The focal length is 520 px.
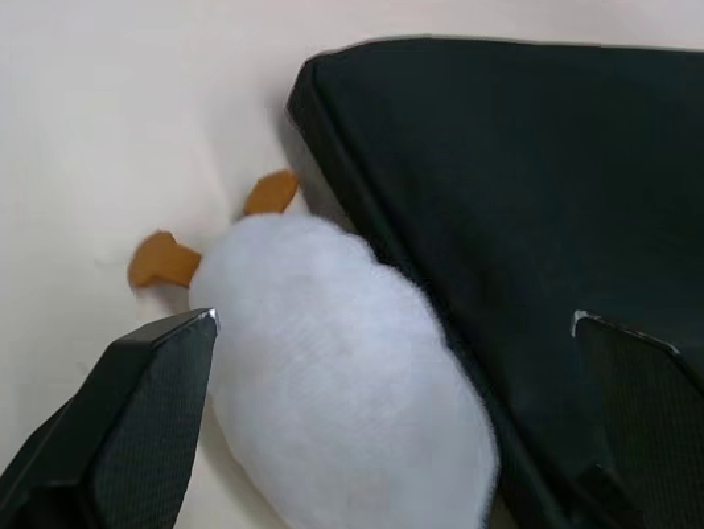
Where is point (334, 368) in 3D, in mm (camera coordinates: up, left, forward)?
(-24, 4, 119)

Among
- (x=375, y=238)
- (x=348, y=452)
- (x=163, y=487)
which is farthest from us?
(x=375, y=238)

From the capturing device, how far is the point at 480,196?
176 mm

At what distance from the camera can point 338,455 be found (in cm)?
11.5

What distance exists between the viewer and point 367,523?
0.369 feet

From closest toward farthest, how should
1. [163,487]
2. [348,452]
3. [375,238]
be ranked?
[163,487]
[348,452]
[375,238]

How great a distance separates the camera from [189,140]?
0.213 metres

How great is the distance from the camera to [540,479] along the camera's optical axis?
0.413 ft

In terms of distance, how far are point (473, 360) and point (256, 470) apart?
64 millimetres

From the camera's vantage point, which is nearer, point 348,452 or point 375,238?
point 348,452

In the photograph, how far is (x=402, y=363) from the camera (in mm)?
124

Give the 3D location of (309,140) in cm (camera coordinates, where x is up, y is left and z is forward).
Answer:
(4.9, 1.7, 20.6)

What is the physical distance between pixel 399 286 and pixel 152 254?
80 mm

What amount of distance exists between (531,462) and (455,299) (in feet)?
0.155

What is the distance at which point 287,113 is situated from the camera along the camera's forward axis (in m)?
0.235

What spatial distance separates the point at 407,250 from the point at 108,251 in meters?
0.099

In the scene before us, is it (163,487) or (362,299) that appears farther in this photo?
(362,299)

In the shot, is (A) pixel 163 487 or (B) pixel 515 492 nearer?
(A) pixel 163 487

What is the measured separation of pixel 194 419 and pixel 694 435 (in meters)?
0.075

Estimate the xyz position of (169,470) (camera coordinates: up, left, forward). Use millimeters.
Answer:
(-30, 27, 76)

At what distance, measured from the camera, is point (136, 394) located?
0.067 m

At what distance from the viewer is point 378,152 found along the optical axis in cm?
18.5
